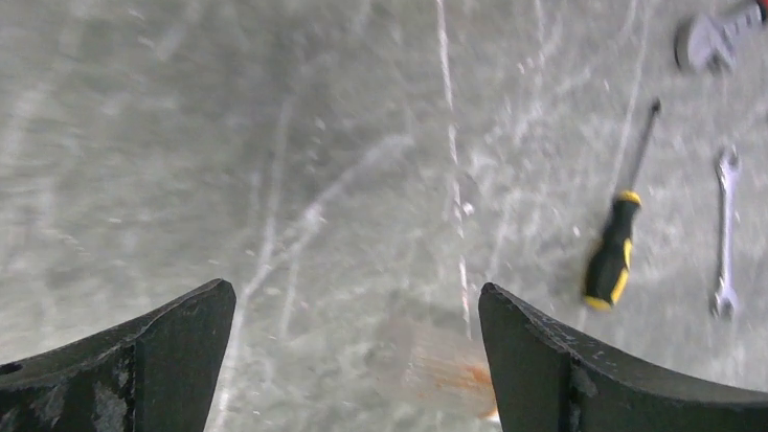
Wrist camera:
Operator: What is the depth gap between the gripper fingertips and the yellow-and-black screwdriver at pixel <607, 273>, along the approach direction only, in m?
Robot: The yellow-and-black screwdriver at pixel <607, 273> is 0.131 metres ahead.
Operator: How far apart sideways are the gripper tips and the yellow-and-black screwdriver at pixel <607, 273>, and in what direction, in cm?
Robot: 19.7 centimetres to the right or so.
